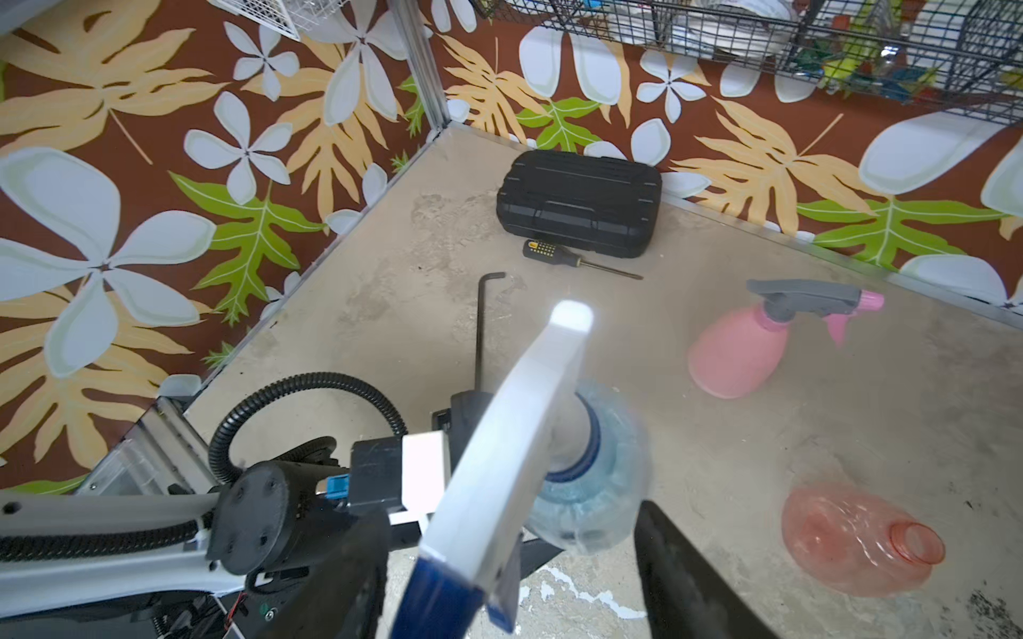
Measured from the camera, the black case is 543 millimeters away.
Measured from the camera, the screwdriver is 573 millimeters away.
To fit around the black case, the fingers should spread 142 millimeters.
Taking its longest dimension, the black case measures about 241 millimeters.
